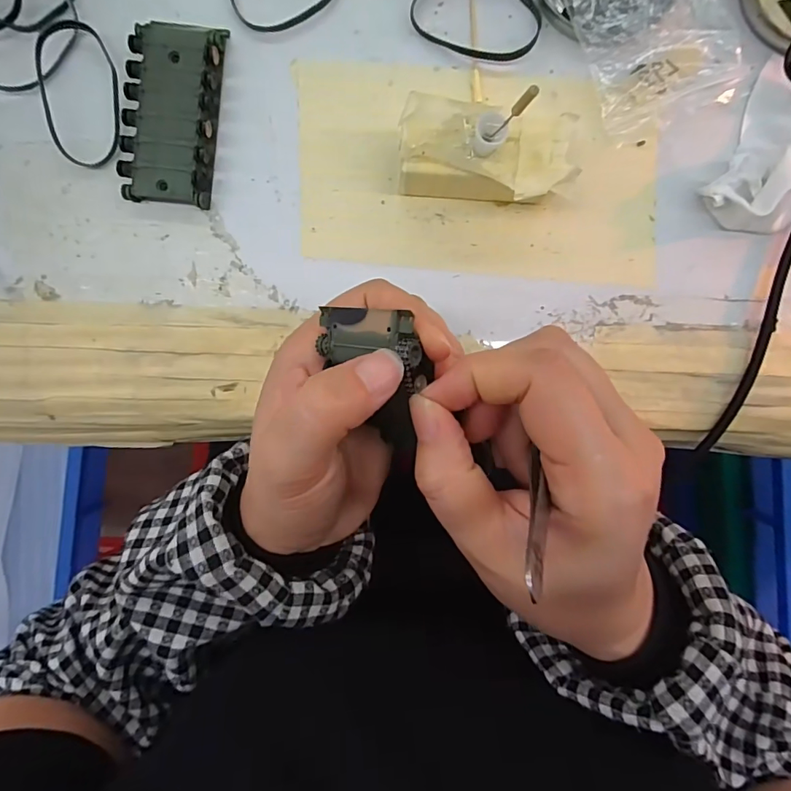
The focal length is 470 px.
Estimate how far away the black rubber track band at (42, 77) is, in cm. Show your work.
Edges: (61, 19), (96, 170)
True size ≈ 8.1 cm
Apparent size = √((96 - 61)² + (170 - 19)²) = 155 px
Depth = focal length · true size / apparent size = 470 · 8.1 / 155 = 24.6 cm
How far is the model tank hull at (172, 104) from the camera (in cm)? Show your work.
Edges: (179, 24), (160, 201)
True size ≈ 9.4 cm
Apparent size = √((179 - 160)² + (201 - 24)²) = 178 px
Depth = focal length · true size / apparent size = 470 · 9.4 / 178 = 24.8 cm
